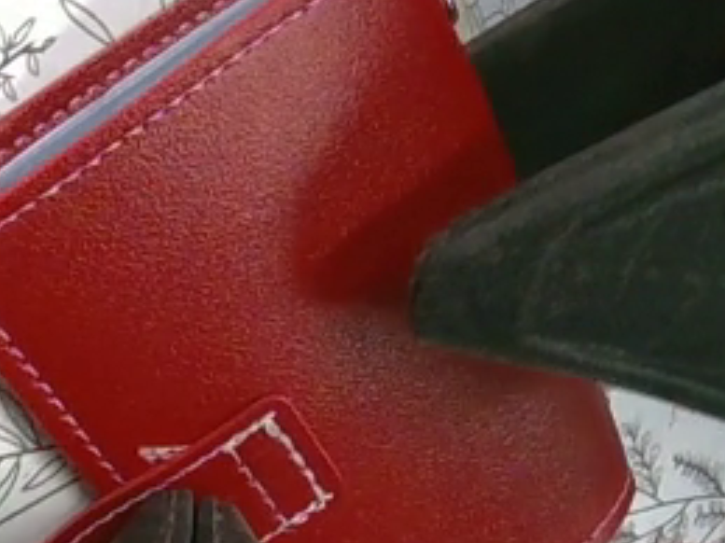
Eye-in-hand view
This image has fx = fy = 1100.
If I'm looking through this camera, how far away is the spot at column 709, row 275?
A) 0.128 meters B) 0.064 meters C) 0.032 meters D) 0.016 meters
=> A) 0.128 meters
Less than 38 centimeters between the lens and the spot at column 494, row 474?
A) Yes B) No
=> A) Yes
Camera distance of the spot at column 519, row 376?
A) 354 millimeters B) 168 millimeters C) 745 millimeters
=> B) 168 millimeters
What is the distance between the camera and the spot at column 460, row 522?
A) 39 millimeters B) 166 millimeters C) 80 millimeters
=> B) 166 millimeters
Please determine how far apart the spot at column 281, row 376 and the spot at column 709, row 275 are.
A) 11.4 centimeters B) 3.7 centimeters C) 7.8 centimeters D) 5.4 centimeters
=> D) 5.4 centimeters
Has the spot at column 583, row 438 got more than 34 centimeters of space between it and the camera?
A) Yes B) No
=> B) No
